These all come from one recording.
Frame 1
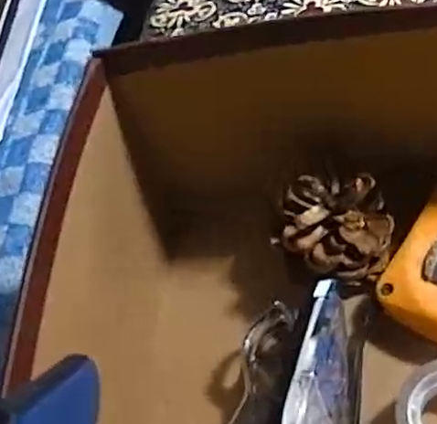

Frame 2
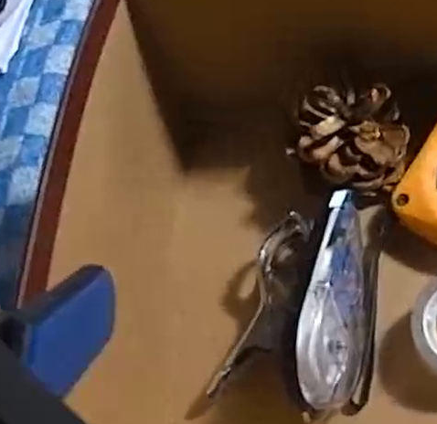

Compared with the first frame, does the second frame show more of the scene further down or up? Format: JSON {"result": "down"}
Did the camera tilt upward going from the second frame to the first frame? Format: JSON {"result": "yes"}
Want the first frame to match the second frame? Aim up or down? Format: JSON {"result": "down"}
